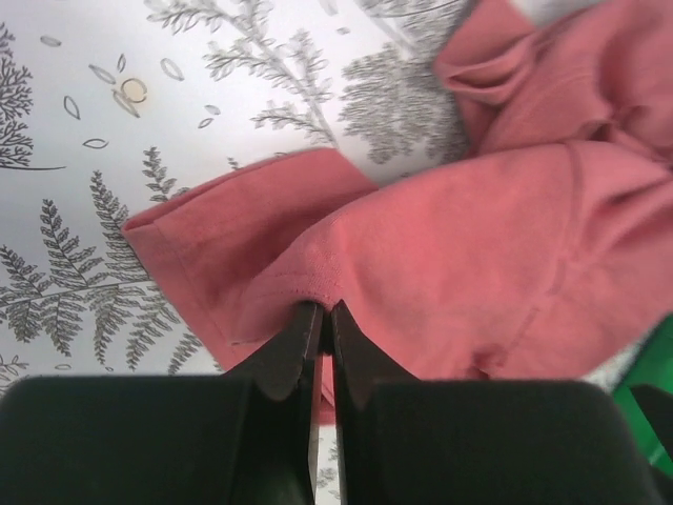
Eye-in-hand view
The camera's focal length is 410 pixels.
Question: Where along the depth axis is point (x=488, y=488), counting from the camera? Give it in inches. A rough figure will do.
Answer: 1 inch

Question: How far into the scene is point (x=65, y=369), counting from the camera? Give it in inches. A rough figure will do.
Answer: 6 inches

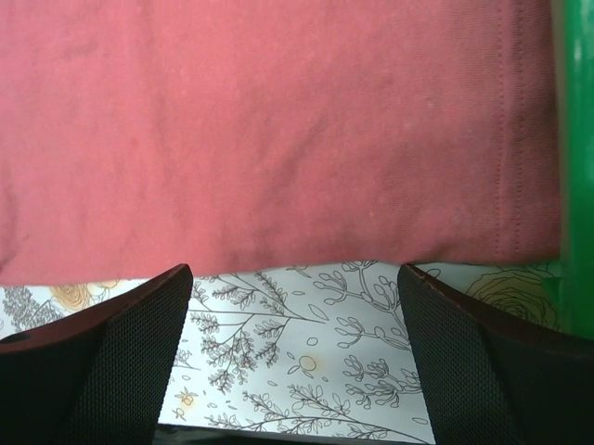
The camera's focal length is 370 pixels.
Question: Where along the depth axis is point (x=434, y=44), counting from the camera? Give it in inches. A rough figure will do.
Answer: 5 inches

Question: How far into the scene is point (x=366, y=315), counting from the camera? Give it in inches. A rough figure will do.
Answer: 6 inches

